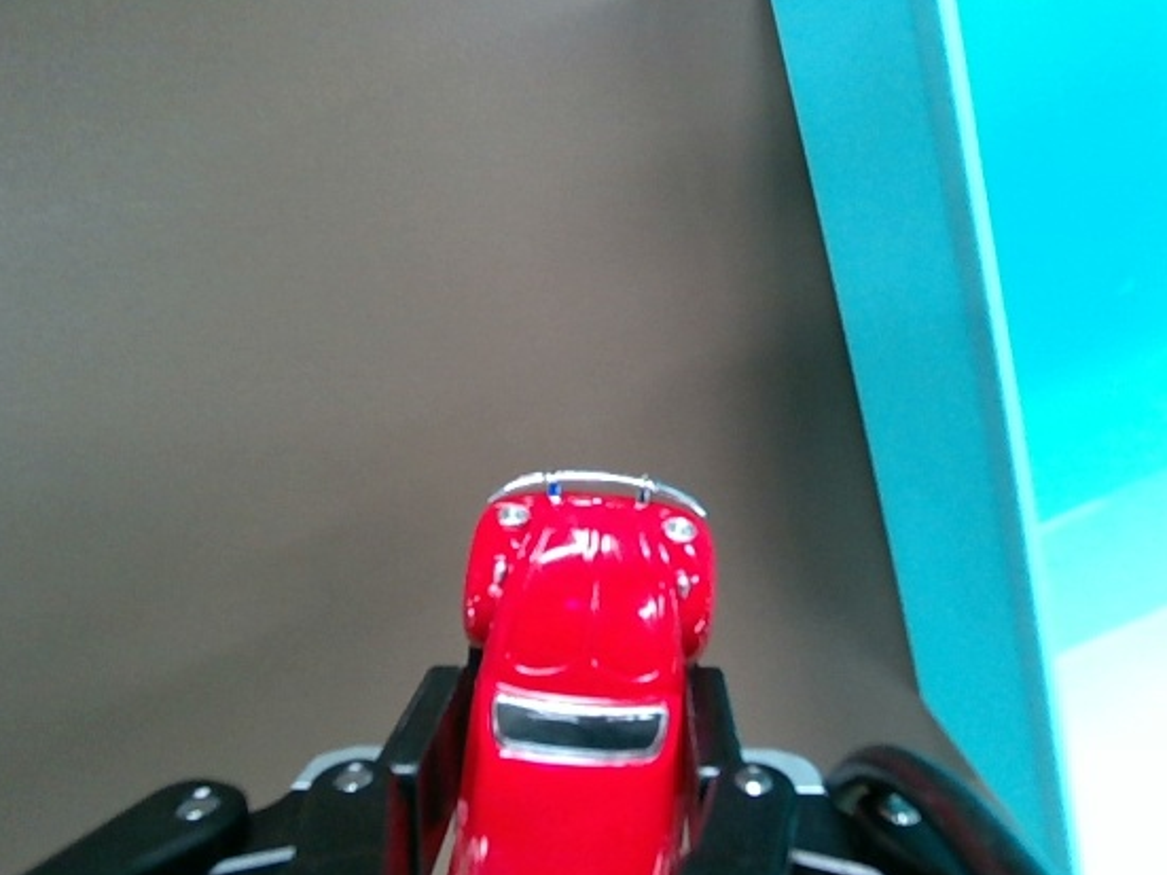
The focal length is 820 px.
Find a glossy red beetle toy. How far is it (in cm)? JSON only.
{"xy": [587, 600], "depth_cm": 14.6}
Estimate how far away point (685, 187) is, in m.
0.259
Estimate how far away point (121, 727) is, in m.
0.261
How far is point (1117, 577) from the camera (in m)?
0.344
